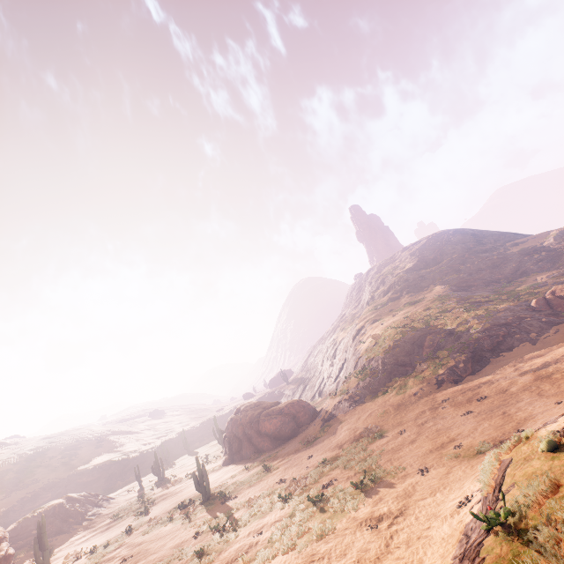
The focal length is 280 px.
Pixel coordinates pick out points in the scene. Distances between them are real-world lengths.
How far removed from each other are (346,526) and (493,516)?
8475 millimetres

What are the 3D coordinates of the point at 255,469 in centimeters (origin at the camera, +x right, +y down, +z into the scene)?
(-225, 1571, 2366)

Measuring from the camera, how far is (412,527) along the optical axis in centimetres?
898

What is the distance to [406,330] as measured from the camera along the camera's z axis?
32906 millimetres

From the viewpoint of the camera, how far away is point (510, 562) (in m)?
3.56

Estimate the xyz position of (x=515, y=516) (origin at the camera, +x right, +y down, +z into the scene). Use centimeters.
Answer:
(330, 332, 399)

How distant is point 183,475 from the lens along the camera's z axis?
35.2 metres

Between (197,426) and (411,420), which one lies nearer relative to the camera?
(411,420)

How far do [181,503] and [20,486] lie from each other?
178 ft

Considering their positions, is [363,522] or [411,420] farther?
[411,420]

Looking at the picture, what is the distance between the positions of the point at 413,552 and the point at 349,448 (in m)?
11.5

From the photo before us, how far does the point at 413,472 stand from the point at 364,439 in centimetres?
709

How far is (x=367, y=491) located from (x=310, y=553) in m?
3.77

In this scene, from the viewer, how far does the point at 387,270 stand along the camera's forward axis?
70.8m

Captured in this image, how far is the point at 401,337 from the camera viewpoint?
31.7 m

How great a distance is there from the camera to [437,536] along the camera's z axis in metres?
8.07

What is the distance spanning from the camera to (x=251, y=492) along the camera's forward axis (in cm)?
1844

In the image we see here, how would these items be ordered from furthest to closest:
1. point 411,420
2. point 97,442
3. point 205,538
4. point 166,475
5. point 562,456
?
point 97,442, point 166,475, point 411,420, point 205,538, point 562,456

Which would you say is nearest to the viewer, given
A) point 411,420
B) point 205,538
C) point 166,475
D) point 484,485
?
point 484,485

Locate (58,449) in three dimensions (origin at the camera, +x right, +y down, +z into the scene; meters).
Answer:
(-50.13, 37.67, 63.28)

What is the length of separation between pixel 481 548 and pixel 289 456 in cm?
2175

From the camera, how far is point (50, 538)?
27469 millimetres

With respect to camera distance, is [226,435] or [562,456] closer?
[562,456]
